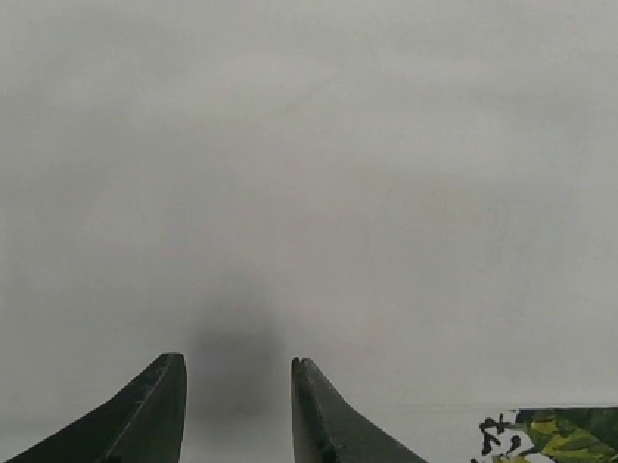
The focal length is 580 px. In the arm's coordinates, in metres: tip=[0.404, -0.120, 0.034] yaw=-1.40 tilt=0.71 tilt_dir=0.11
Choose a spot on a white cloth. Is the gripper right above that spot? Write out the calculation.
White cloth: at (84, 152)
Where the gripper would land: (236, 348)
Error right in the picture ≈ -0.041 m
Error up in the picture ≈ 0.056 m
Picture right, in the arm's axes = (cos(yaw), sin(yaw)) = (cos(-1.40), sin(-1.40)) = (0.170, -0.985)
Picture up, in the arm's axes = (-sin(yaw), cos(yaw)) = (0.985, 0.170)
Move = error right × picture right + error up × picture up = -0.041 × (0.170, -0.985) + 0.056 × (0.985, 0.170) = (0.048, 0.050) m
Target = tip + move = (0.404, -0.120) + (0.048, 0.050) = (0.452, -0.070) m
Length of the move = √(0.048² + 0.050²) = 0.069 m
Lined up (within 0.02 m)? 0.069 ≥ 0.02, so no
